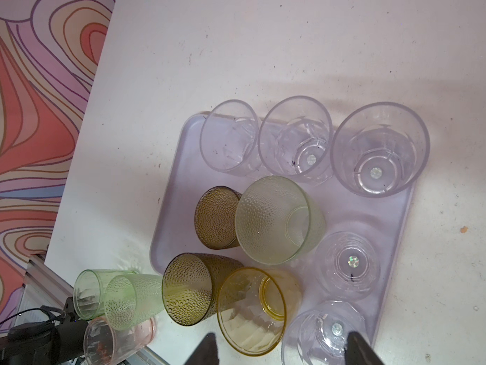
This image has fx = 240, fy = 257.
<question>The pale green tumbler @ [129, 300]: left or right of the hand?</question>
<answer>Left.</answer>
<question>Distance from the jaw tips to the pale green tumbler @ [129, 300] along the approach axis, in millimeters? A rough figure will do.</question>
<answer>Roughly 188mm.</answer>
